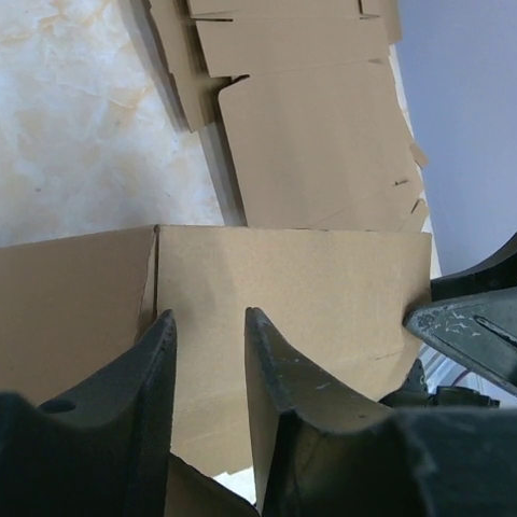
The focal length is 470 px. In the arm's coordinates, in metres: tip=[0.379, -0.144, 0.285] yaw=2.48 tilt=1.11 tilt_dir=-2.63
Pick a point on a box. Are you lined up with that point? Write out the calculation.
Box: pixel (66, 296)
Where the gripper would land if lowered vertically: (188, 318)
Offset right in the picture ≈ -0.018 m
Offset up in the picture ≈ 0.009 m
Picture right, in the arm's axes = (cos(yaw), sin(yaw)) = (cos(2.48), sin(2.48)) = (-0.789, 0.614)
Picture up, in the arm's axes = (-sin(yaw), cos(yaw)) = (-0.614, -0.789)
Move = offset right × picture right + offset up × picture up = -0.018 × (-0.789, 0.614) + 0.009 × (-0.614, -0.789) = (0.009, -0.018) m
Goal = tip + move = (0.379, -0.144) + (0.009, -0.018) = (0.388, -0.162) m
Length of the move = √(0.009² + (-0.018)²) = 0.02012 m
Lined up (within 0.02 m)? 0.02012 ≥ 0.02, so no
